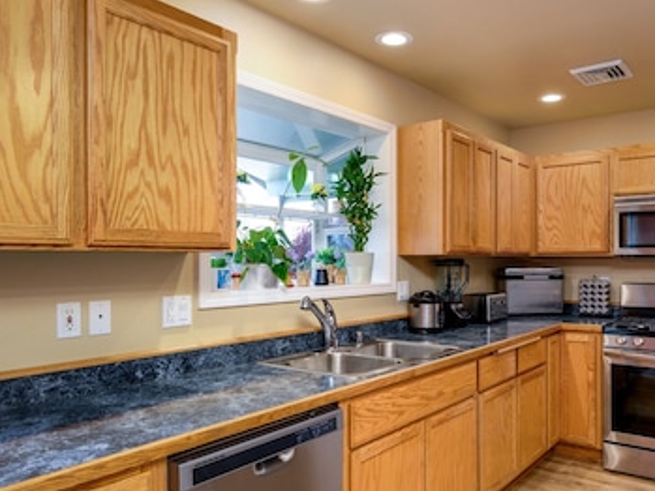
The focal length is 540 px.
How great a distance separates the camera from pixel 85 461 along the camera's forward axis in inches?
50.4

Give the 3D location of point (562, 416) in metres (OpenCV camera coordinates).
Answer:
(1.59, 1.16, 3.46)

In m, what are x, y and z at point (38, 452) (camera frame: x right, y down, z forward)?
(-0.64, 0.47, 1.36)

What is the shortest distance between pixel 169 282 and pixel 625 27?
7.78ft

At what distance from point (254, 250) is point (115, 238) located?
0.91 metres

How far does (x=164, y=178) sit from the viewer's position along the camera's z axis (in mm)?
1810

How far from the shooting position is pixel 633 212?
3534mm

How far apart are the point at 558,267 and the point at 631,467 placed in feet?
5.52

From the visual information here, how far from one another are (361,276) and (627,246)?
1971 mm

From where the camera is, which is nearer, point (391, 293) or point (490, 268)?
point (391, 293)

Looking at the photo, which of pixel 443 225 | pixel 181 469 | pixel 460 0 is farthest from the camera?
pixel 443 225

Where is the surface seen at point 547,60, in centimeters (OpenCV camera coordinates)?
(125, -104, 292)

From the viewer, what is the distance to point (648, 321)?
342cm

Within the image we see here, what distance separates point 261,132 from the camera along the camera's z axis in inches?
118

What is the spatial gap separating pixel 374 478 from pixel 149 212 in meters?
1.22

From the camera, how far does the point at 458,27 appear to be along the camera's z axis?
259 centimetres

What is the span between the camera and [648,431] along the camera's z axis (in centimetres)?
306

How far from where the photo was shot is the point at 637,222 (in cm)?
353

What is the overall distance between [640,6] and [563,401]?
245 centimetres

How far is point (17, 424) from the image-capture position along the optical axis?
1.60 m

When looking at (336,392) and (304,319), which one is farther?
(304,319)

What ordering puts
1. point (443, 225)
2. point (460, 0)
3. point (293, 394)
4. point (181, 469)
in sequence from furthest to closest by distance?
point (443, 225), point (460, 0), point (293, 394), point (181, 469)

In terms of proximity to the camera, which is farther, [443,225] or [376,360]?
[443,225]
